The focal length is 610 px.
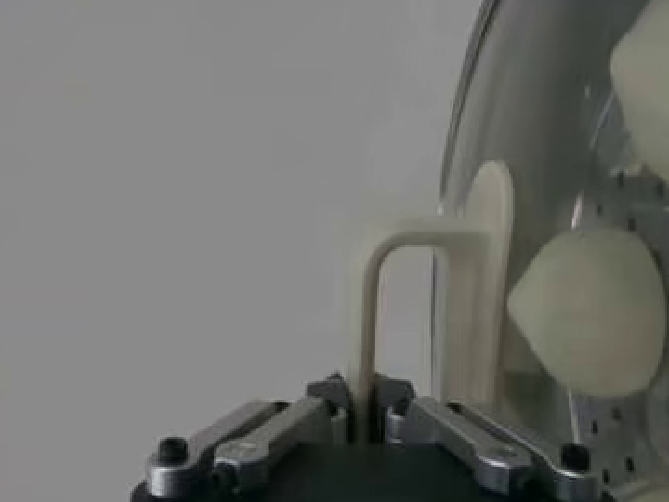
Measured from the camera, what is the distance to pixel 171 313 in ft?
1.584

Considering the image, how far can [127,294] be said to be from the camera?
0.476 metres

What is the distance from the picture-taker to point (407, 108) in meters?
0.461

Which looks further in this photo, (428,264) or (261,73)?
(428,264)

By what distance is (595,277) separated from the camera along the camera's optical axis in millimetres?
259

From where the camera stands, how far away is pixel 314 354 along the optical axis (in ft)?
1.650

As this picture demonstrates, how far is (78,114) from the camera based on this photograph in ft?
1.447

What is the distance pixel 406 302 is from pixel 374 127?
0.470 ft

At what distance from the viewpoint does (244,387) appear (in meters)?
0.505

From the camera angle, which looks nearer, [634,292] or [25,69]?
[634,292]

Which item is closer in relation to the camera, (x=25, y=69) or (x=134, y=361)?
(x=25, y=69)

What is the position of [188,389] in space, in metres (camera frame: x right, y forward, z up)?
(-0.119, 0.501, -0.113)

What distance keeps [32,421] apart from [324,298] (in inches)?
10.21

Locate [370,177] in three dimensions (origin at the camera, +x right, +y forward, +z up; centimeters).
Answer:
(2.8, 46.9, 5.6)

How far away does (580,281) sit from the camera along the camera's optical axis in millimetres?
257

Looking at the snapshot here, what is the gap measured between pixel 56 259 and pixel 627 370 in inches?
15.55

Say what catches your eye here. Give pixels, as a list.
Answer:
- cover handle (426,309)

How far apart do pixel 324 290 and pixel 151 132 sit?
178 millimetres
